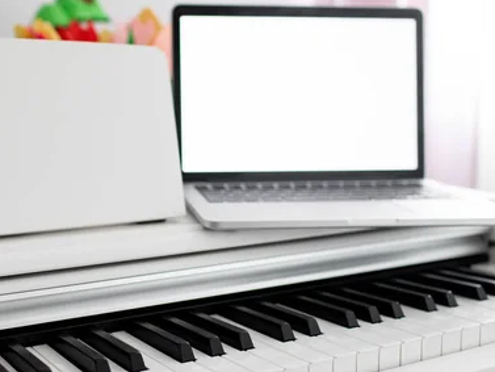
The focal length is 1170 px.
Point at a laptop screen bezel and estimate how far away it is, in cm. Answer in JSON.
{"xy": [301, 13], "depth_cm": 120.3}
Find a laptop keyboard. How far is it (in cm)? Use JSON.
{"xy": [314, 191], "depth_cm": 115.5}
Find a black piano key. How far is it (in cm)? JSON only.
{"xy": [323, 310], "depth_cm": 104.5}
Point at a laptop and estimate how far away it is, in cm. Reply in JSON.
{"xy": [310, 121], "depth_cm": 119.7}
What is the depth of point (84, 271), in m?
0.98
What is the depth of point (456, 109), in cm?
177.0
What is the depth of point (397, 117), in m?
1.22
